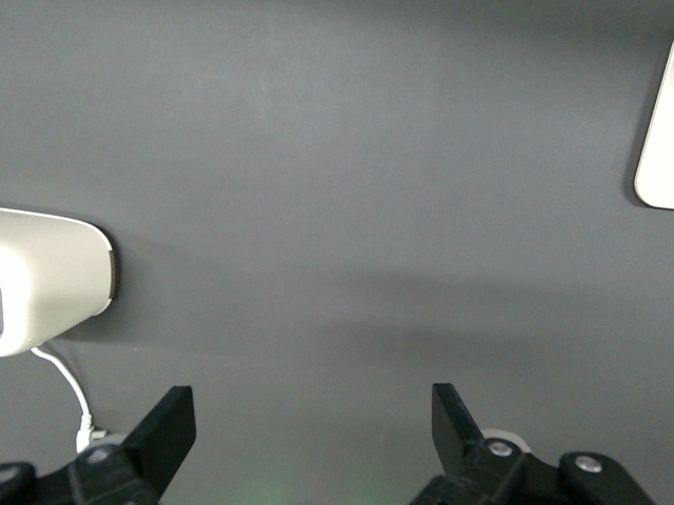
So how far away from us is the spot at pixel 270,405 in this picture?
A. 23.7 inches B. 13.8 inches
A.
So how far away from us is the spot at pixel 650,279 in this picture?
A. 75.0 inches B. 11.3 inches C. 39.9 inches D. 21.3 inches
D.
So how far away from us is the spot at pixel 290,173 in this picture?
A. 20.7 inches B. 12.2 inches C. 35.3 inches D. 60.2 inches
A.
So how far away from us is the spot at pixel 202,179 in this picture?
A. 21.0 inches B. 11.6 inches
A.
